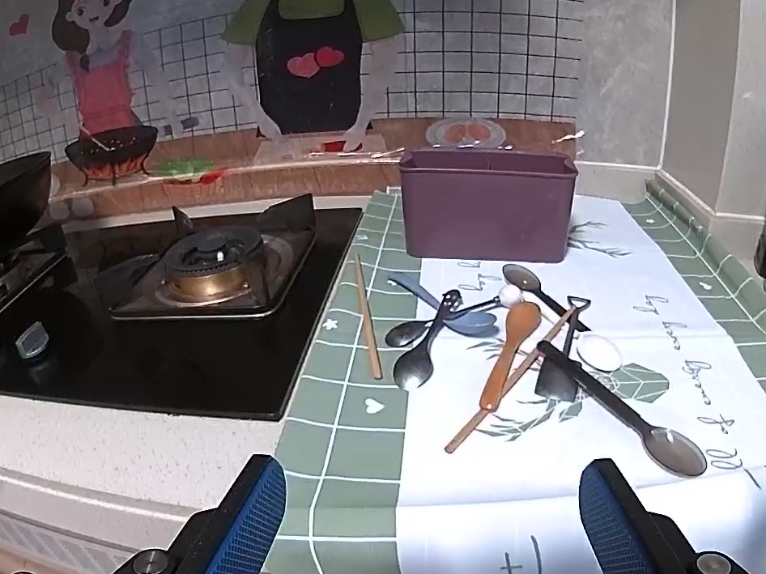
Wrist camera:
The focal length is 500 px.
(1) Suppose the metal spoon at column 412, row 368 and the steel spoon at column 669, row 448 trade spots. Would the metal spoon at column 412, row 368 then be the one farther left in the image? Answer in JSON.
Solution: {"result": "no"}
(2) Which appears later when sweeping across the photo from right to left, the steel spoon at column 669, row 448 or the metal spoon at column 412, row 368? Answer in JSON.
Solution: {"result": "the metal spoon"}
